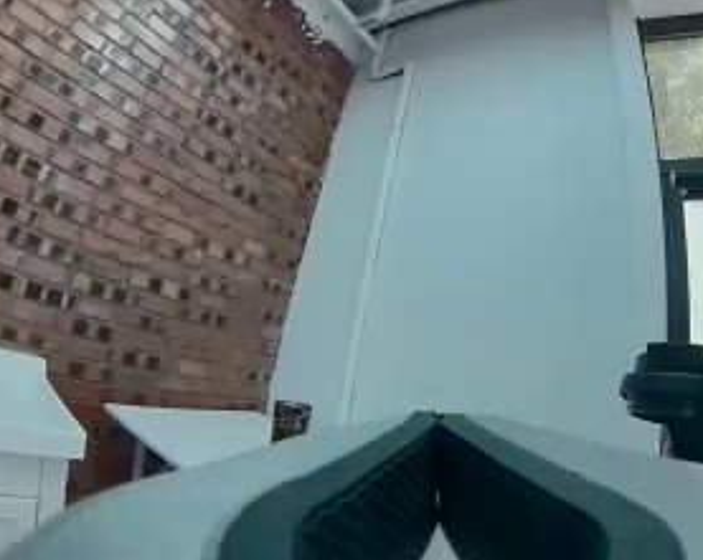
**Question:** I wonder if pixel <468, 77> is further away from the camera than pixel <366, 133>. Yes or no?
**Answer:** no

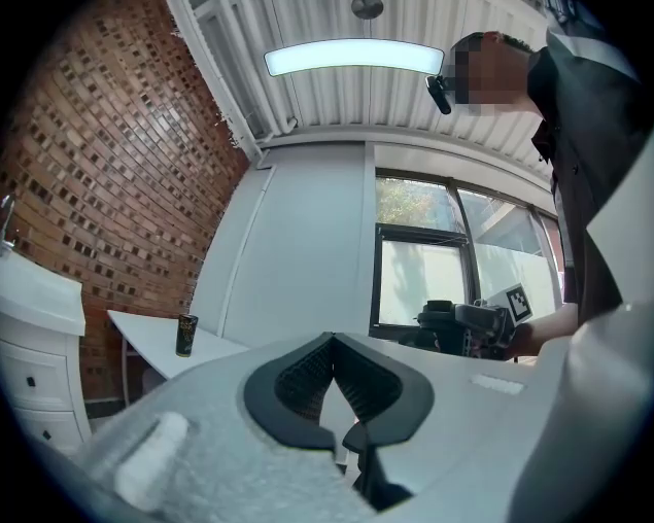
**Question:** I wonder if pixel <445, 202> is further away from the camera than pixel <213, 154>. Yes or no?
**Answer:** yes

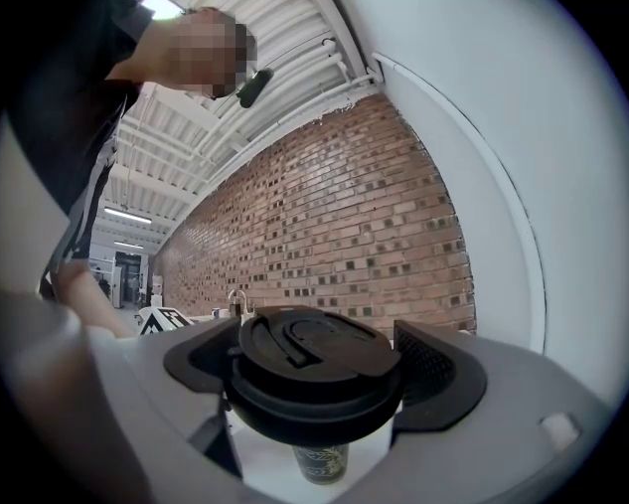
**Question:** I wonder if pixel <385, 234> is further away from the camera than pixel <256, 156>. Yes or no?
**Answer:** no

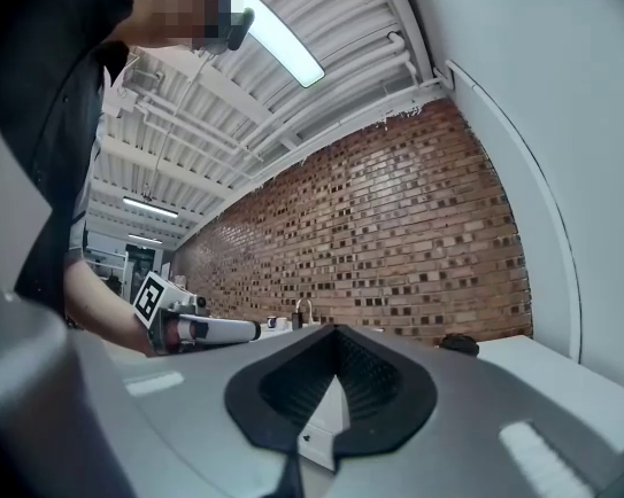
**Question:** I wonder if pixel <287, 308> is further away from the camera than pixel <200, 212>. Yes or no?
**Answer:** no

